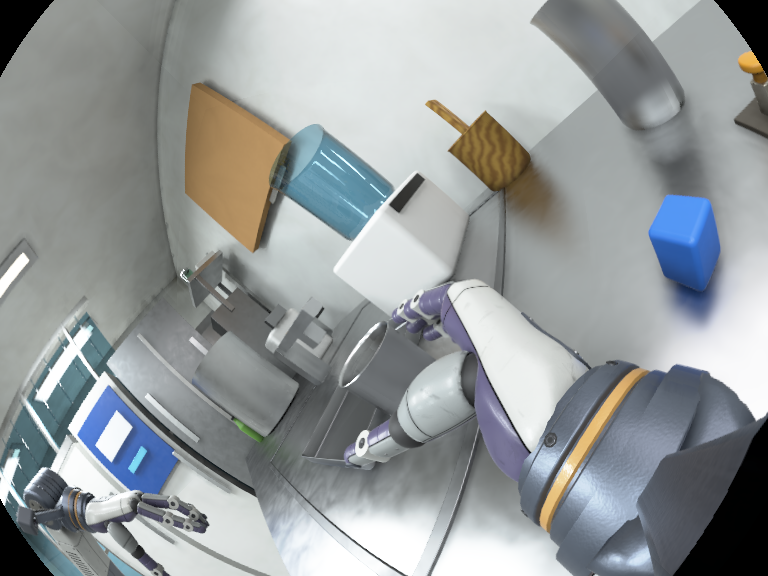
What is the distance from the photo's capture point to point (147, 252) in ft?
6.987

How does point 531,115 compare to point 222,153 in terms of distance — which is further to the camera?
point 222,153

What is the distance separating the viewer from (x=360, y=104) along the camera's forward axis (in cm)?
85.0

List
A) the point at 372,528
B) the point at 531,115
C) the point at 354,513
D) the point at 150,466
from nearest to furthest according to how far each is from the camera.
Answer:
the point at 372,528 → the point at 354,513 → the point at 531,115 → the point at 150,466

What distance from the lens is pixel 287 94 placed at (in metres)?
0.896

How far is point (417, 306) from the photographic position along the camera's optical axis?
179 millimetres

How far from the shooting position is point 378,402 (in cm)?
29.5

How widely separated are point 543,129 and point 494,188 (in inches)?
13.20

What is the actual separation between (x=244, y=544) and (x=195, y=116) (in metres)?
2.724

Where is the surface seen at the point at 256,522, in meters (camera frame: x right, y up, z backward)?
(-0.861, -1.584, -1.130)

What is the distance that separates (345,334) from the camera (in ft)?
3.960

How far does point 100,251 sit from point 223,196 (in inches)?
62.45

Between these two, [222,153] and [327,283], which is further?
[327,283]

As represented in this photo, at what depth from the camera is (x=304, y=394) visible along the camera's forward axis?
1.100 m

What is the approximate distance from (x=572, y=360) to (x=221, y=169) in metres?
1.705

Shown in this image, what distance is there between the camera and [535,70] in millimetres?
539

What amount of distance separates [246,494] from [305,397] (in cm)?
109.4

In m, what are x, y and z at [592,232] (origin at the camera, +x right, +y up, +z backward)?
(0.257, 0.068, -0.250)

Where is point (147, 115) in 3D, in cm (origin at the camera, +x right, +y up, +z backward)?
(-176.4, 128.7, -108.8)

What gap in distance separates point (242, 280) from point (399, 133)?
193.4 cm

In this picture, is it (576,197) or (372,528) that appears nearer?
(372,528)

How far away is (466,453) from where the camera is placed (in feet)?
0.691

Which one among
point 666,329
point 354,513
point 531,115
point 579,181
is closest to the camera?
point 666,329
